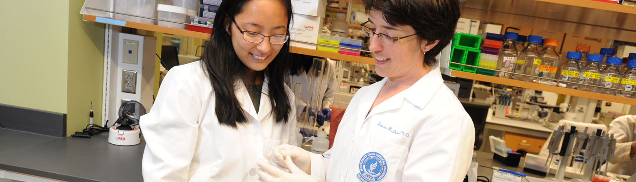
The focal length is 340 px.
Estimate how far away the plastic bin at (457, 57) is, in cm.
151.0
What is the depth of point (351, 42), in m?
1.584
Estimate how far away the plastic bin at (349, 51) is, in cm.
158.3
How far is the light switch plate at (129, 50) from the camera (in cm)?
188.2
